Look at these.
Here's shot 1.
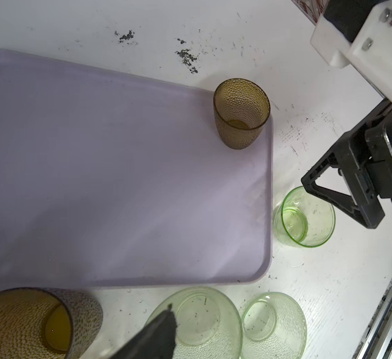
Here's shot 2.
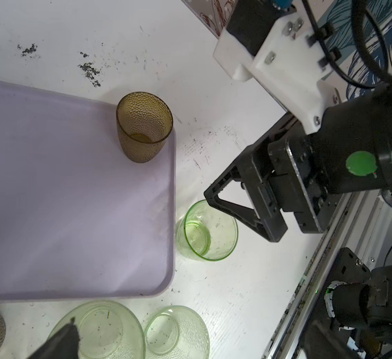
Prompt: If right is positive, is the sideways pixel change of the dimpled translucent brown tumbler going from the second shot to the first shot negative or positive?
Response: Positive

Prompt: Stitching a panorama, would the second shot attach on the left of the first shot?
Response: No

